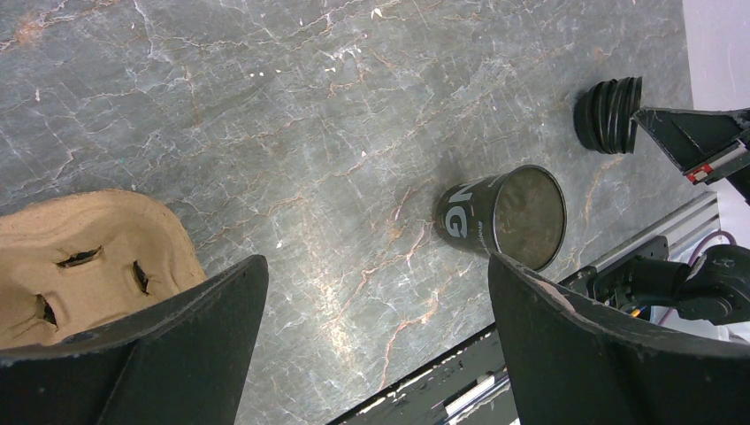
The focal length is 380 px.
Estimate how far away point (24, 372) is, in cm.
4.7
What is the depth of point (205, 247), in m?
0.28
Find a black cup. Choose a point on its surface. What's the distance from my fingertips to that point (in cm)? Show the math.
Where the fingertips would meet: pixel (375, 261), depth ≈ 14.9 cm
Black cup: pixel (501, 214), depth ≈ 29.3 cm
Forward = object depth - fingertip depth = 29.3 - 14.9 = 14.4 cm
Right of the fingertips ≈ 9.4 cm
Down from the fingertips ≈ -1.8 cm
Total distance = sqrt(forward^2 + right^2 + down^2) = sqrt(14.4^2 + 9.4^2 + (-1.8)^2) = 17.3 cm
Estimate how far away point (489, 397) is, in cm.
41.6
